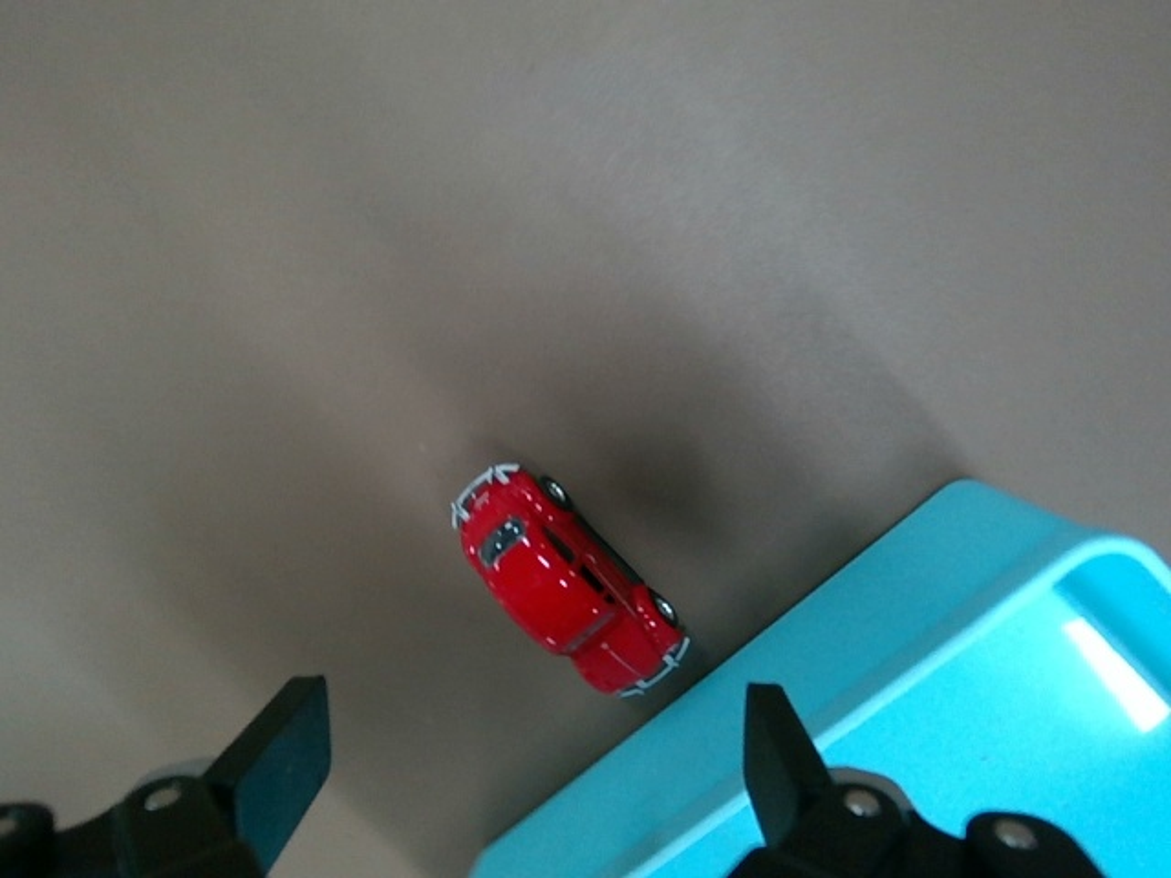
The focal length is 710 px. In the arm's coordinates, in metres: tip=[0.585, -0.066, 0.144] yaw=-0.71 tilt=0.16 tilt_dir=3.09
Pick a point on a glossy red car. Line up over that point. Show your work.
Glossy red car: pixel (546, 566)
Going straight down, the gripper lands at: (603, 509)
Offset right in the picture ≈ -0.018 m
Offset up in the picture ≈ -0.011 m
Picture right, in the arm's axes = (cos(yaw), sin(yaw)) = (cos(-0.71), sin(-0.71)) = (0.758, -0.652)
Picture up, in the arm's axes = (-sin(yaw), cos(yaw)) = (0.652, 0.758)
Move = offset right * picture right + offset up * picture up = -0.018 * (0.758, -0.652) + (-0.011) * (0.652, 0.758) = (-0.021, 0.003) m
Goal = tip + move = (0.585, -0.066) + (-0.021, 0.003) = (0.564, -0.063) m
Length of the move = sqrt((-0.021)^2 + 0.003^2) = 0.021 m
Lined up before moving (within 0.02 m)? 0.021 >= 0.02, so no
